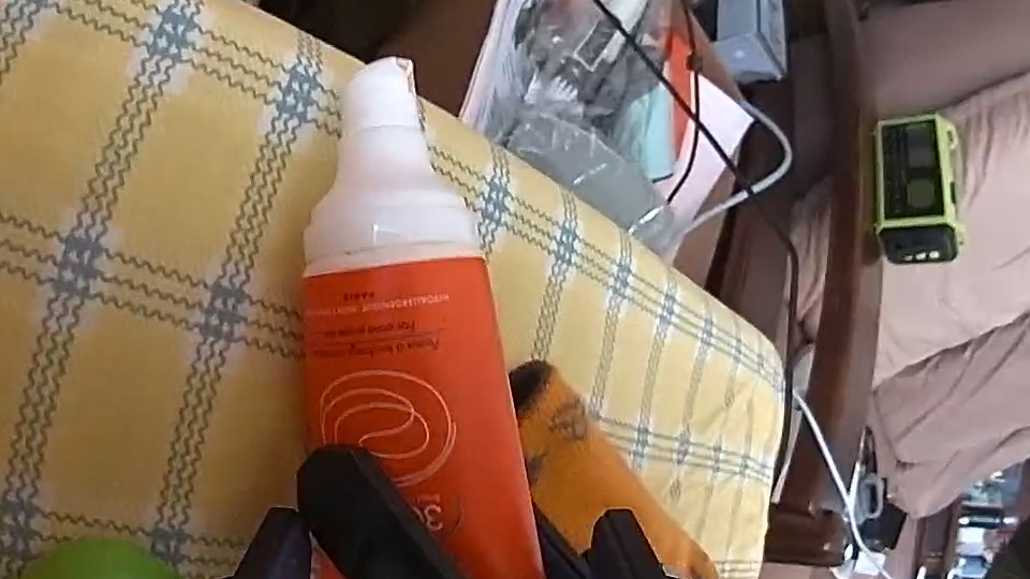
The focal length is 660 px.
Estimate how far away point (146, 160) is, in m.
0.106
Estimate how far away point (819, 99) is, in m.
0.618
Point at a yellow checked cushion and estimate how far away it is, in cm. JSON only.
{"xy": [28, 202], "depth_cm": 9.3}
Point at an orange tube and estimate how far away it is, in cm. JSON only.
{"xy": [403, 362], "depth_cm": 11.6}
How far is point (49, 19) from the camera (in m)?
0.091
